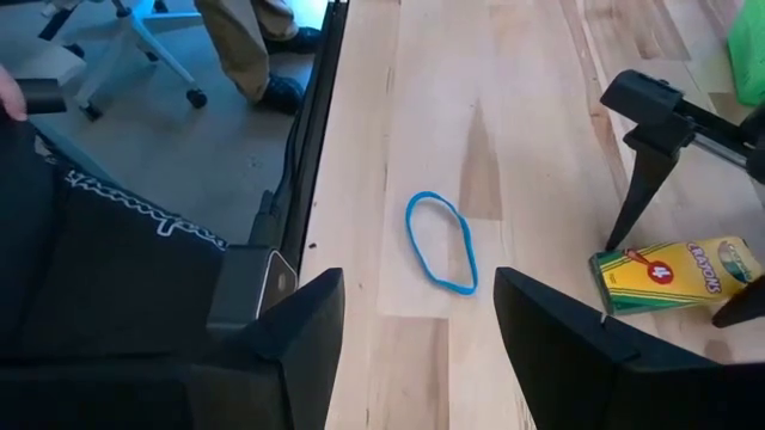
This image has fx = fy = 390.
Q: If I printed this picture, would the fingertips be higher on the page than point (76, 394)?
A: yes
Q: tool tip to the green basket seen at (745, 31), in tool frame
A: 28.7 cm right; 8.6 cm up; 26.1 cm forward
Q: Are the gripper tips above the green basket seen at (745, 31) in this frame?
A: no
